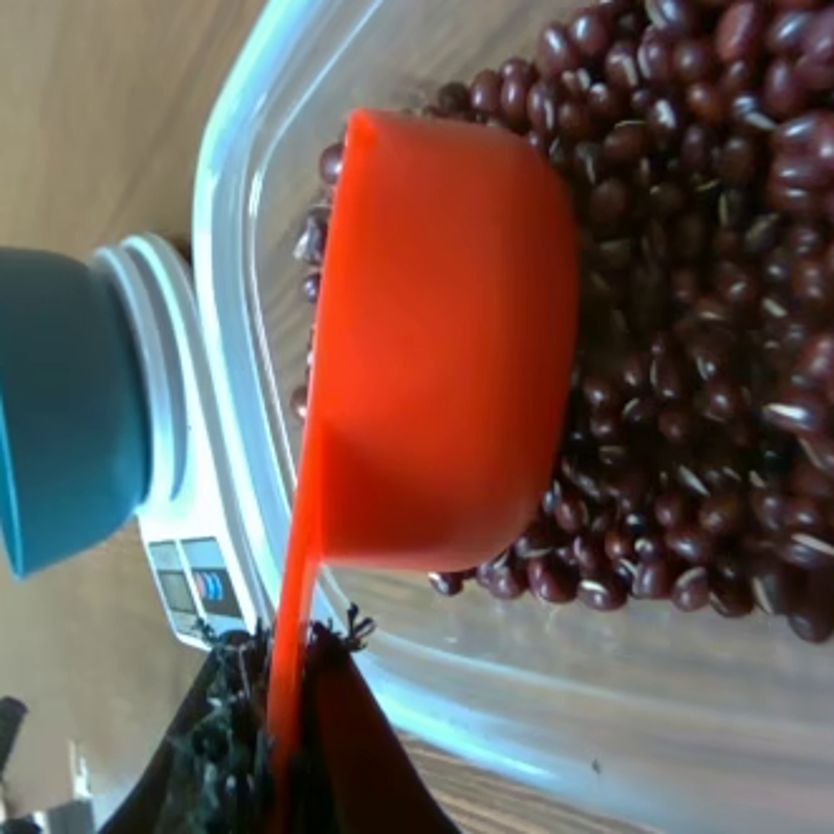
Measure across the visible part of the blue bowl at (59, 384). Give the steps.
Real span ~ 13.9 cm
Edge pixels: (34, 249), (84, 548)
Span in pixels = sqrt((84 - 34)**2 + (548 - 249)**2) = 303 px
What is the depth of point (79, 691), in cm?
101.0
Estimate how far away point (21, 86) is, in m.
0.676
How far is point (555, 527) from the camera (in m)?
0.139
